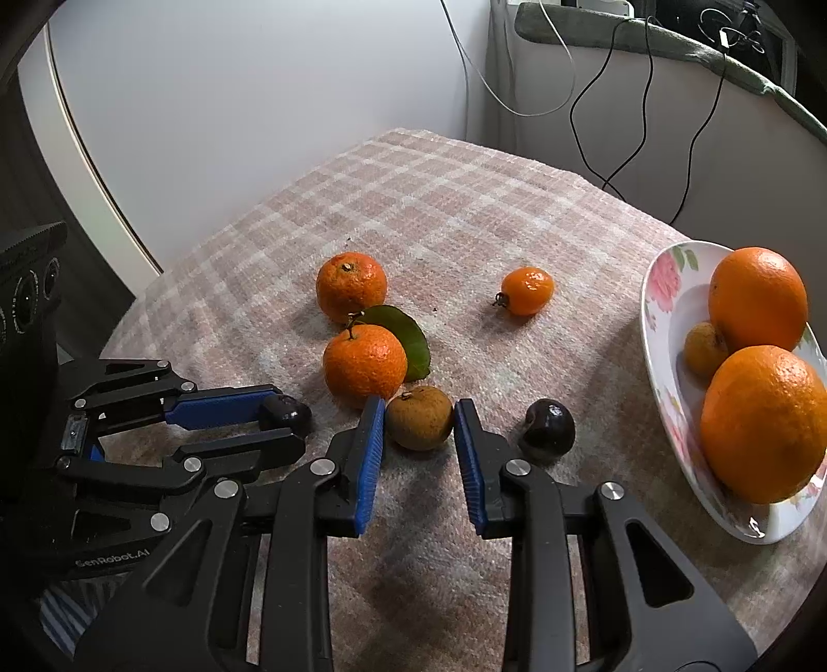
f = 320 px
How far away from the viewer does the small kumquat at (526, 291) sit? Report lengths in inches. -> About 6 inches
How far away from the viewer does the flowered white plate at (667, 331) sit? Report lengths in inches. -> About 5 inches
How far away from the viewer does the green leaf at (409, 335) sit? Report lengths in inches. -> About 6 inches
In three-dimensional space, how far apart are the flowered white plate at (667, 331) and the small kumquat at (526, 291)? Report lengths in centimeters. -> About 8 centimeters
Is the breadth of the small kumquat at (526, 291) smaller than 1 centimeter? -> No
